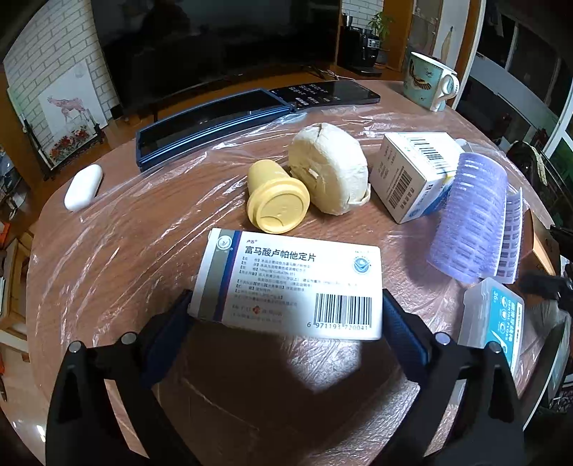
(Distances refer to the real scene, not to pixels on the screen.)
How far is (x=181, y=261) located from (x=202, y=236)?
22 millimetres

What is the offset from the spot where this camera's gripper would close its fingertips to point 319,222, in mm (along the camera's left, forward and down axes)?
(-23, 11, -43)

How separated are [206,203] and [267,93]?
0.157m

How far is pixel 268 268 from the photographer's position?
4.16 inches

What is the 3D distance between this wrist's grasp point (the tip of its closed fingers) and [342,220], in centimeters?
6.0

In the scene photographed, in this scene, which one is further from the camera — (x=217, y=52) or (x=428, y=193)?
(x=217, y=52)

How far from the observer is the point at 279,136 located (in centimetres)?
18.8

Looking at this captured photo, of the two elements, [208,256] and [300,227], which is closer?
[208,256]

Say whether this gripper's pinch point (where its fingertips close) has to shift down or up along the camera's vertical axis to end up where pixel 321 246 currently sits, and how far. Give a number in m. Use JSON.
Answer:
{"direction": "up", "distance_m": 0.029}

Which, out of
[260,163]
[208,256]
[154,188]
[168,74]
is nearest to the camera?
[208,256]

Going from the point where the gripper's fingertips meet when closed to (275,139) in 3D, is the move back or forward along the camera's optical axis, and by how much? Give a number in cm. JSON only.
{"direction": "forward", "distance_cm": 5.5}

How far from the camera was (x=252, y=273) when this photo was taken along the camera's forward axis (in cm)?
10.4

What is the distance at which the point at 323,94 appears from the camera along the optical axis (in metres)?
0.232

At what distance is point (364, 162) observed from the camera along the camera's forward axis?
109 millimetres

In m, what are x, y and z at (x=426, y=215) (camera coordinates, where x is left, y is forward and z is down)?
(-0.110, 0.146, -0.015)

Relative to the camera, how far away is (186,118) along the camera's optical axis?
0.618 ft

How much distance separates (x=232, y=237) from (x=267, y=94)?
7.43 inches

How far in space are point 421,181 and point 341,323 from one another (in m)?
0.090

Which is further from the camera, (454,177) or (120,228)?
(120,228)

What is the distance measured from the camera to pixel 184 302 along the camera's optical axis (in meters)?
0.095

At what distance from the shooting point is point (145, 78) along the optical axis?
660 millimetres

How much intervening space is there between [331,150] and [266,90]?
0.177 m

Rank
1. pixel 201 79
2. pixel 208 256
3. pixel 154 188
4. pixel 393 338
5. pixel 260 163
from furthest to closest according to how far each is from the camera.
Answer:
pixel 201 79, pixel 154 188, pixel 260 163, pixel 208 256, pixel 393 338

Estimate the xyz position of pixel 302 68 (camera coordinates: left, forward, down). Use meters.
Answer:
(-0.106, 1.061, -1.011)

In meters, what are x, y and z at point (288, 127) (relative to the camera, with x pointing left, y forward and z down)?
(-0.003, 0.196, -0.104)

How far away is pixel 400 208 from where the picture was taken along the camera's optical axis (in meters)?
0.133

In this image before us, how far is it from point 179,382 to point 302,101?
27.5 centimetres
